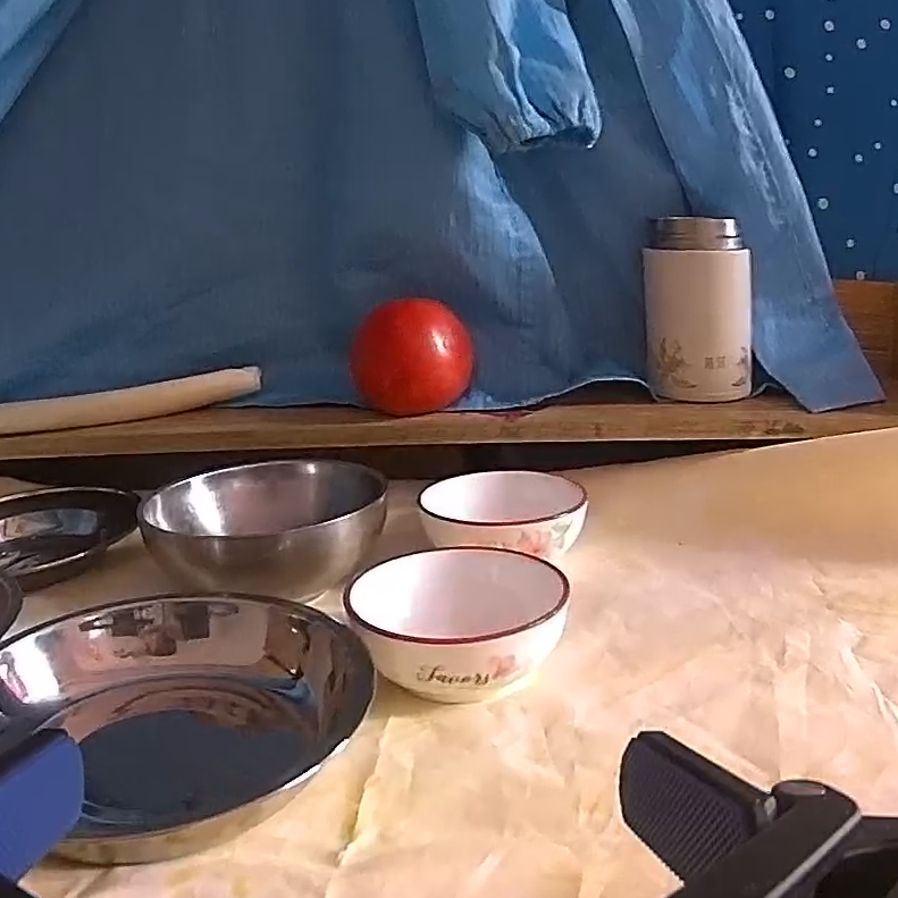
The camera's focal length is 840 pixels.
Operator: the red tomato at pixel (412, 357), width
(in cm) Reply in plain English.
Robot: The real-world width of the red tomato at pixel (412, 357) is close to 7.2 centimeters.
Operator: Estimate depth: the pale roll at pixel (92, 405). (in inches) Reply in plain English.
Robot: The estimated depth of the pale roll at pixel (92, 405) from the camera is 20.9 inches.
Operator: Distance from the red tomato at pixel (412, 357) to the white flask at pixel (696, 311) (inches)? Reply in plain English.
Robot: A string stretched from the white flask at pixel (696, 311) to the red tomato at pixel (412, 357) would measure 6.6 inches.
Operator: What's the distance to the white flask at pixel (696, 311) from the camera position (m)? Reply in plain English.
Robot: The depth of the white flask at pixel (696, 311) is 0.447 meters.
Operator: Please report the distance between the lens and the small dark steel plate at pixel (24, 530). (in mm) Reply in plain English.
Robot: The range from the camera to the small dark steel plate at pixel (24, 530) is 519 millimeters.
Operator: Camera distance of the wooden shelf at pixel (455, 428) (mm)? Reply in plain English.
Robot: The distance between the lens and the wooden shelf at pixel (455, 428) is 469 millimeters.
